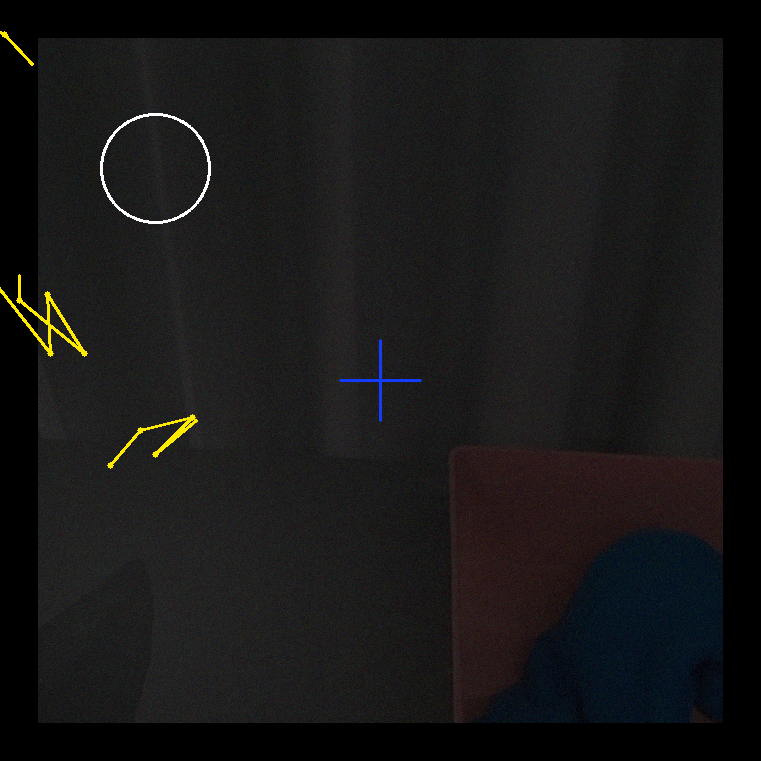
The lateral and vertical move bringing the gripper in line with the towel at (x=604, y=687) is 5 in right and 10 in down.
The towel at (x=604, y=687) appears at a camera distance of 15 in.
